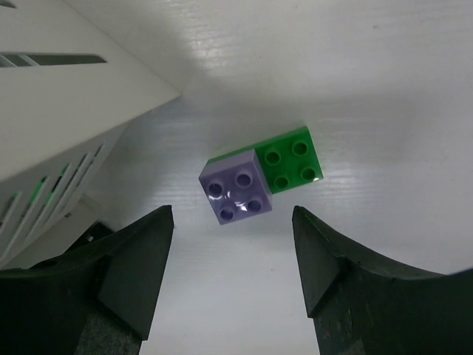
> If you pull the white bin at column 67, row 97 toward the centre of the photo, on which side of it are you, right or left?
Right
> Swinging the camera right or left: which one points it more at the white bin at column 67, row 97?
Left
